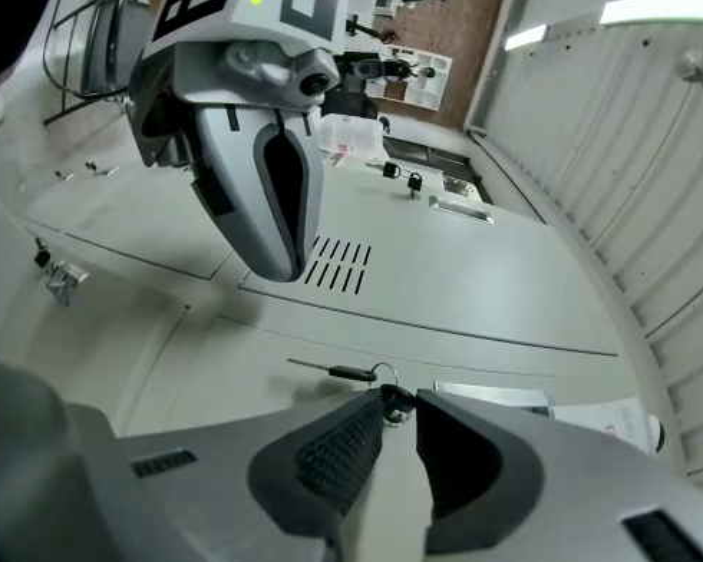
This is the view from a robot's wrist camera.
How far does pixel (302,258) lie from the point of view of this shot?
14.1 cm
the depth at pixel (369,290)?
18.9 cm
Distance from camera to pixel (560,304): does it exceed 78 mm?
yes
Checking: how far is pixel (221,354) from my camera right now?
14.6 cm
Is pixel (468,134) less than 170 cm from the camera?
no
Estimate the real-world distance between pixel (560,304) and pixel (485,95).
509.0 cm
